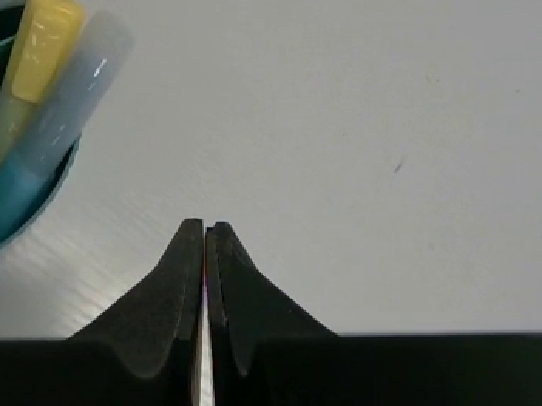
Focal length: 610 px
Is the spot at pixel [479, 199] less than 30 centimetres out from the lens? No
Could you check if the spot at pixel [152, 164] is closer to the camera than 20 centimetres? No
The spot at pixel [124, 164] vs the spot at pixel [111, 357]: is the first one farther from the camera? Yes
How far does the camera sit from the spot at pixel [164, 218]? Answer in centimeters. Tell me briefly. In camera coordinates, the spot at pixel [164, 218] has a depth of 35.4 centimetres.
